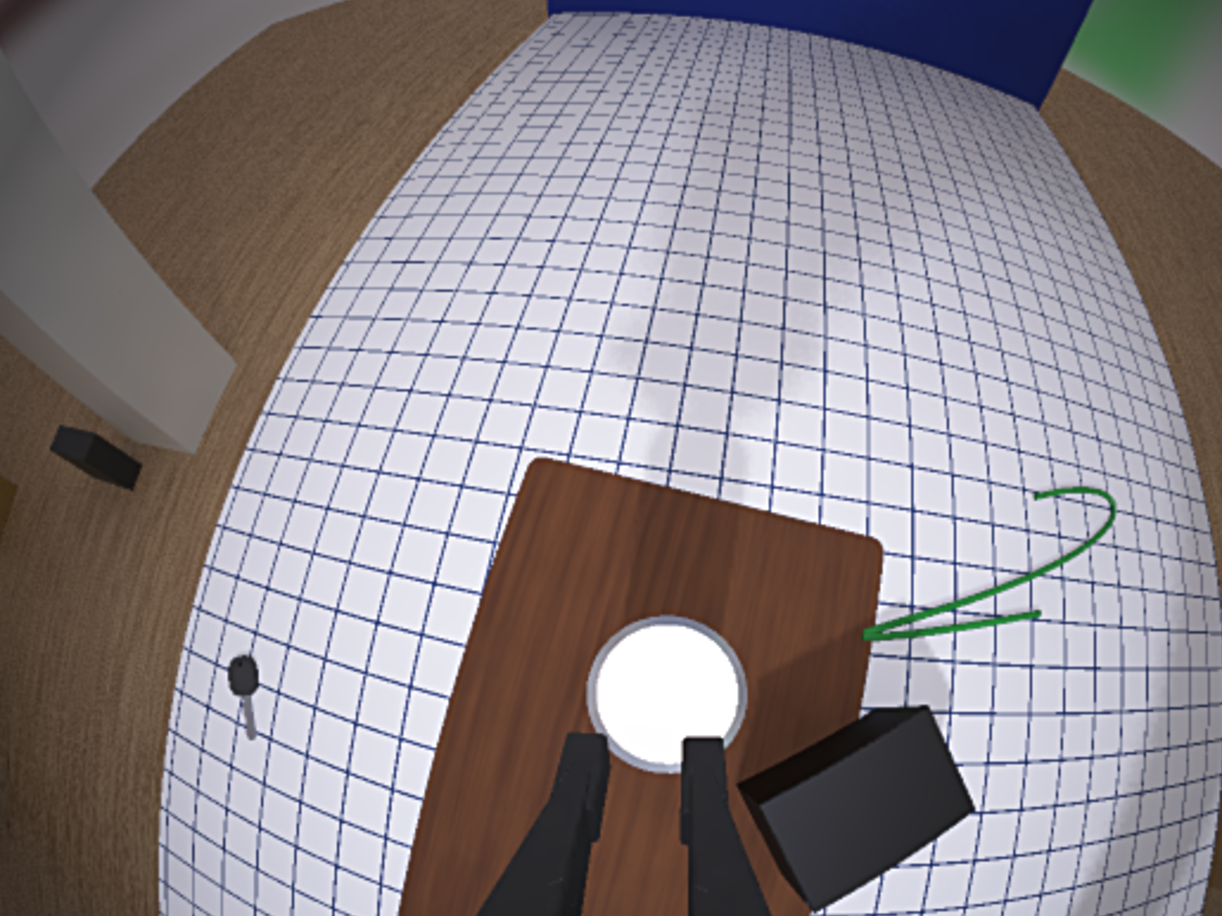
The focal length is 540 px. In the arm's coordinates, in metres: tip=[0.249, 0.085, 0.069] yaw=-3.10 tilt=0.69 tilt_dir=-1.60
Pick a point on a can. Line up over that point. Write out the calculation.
Can: pixel (665, 691)
Going straight down, the gripper lands at: (646, 743)
Gap right in the image ≈ 0.006 m
Gap up in the image ≈ 0.018 m
Image right, in the arm's axes = (cos(yaw), sin(yaw)) = (cos(-3.10), sin(-3.10)) = (-0.999, -0.042)
Image up, in the arm's axes = (-sin(yaw), cos(yaw)) = (0.042, -0.999)
Move = gap right × image right + gap up × image up = 0.006 × (-0.999, -0.042) + 0.018 × (0.042, -0.999) = (-0.005, -0.018) m
Target = tip + move = (0.249, 0.085) + (-0.005, -0.018) = (0.244, 0.067) m
Length of the move = √((-0.005)² + (-0.018)²) = 0.019 m
Lined up already (within 0.02 m)? 0.019 < 0.02, so yes
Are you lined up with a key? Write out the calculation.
Key: pixel (245, 687)
Going straight down, the gripper lands at: (646, 743)
Gap right in the image ≈ -0.274 m
Gap up in the image ≈ -0.006 m, after correcting for the viewing angle (in raw pixels, the point is above the landing spot)
Image right, in the arm's axes = (cos(yaw), sin(yaw)) = (cos(-3.10), sin(-3.10)) = (-0.999, -0.042)
Image up, in the arm's axes = (-sin(yaw), cos(yaw)) = (0.042, -0.999)
Move = gap right × image right + gap up × image up = -0.274 × (-0.999, -0.042) + (-0.006) × (0.042, -0.999) = (0.273, 0.018) m
Target = tip + move = (0.249, 0.085) + (0.273, 0.018) = (0.522, 0.103) m
Length of the move = √(0.273² + 0.018²) = 0.274 m
Lined up (within 0.02 m)? 0.274 ≥ 0.02, so no
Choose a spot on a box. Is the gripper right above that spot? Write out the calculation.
Box: pixel (857, 803)
Going straight down, the gripper lands at: (646, 743)
Gap right in the image ≈ 0.095 m
Gap up in the image ≈ -0.037 m
Image right, in the arm's axes = (cos(yaw), sin(yaw)) = (cos(-3.10), sin(-3.10)) = (-0.999, -0.042)
Image up, in the arm's axes = (-sin(yaw), cos(yaw)) = (0.042, -0.999)
Move = gap right × image right + gap up × image up = 0.095 × (-0.999, -0.042) + (-0.037) × (0.042, -0.999) = (-0.096, 0.033) m
Target = tip + move = (0.249, 0.085) + (-0.096, 0.033) = (0.153, 0.118) m
Length of the move = √((-0.096)² + 0.033²) = 0.102 m
Lined up (within 0.02 m)? 0.102 ≥ 0.02, so no
